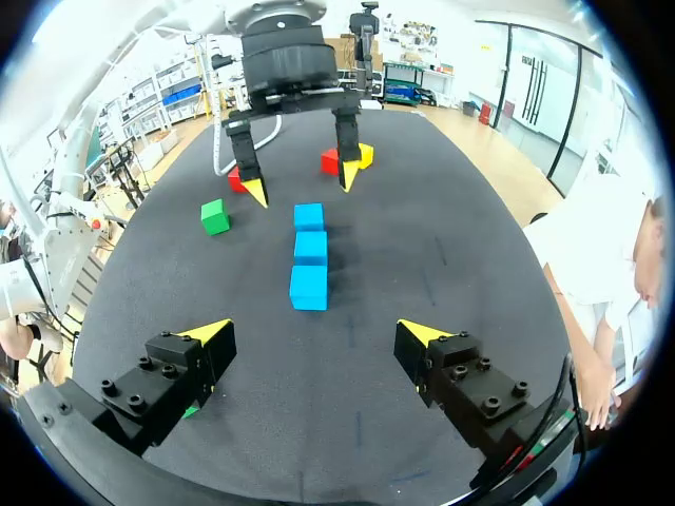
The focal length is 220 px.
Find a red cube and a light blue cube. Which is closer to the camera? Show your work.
Red cube: at (329, 158), depth: about 31.9 cm
Light blue cube: at (310, 242), depth: about 21.0 cm
Comparison: 21.0 < 31.9
Closer: light blue cube
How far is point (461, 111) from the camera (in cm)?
326.6
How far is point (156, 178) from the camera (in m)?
1.918
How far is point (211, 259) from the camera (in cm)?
23.7
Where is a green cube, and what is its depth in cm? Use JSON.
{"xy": [214, 211], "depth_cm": 24.9}
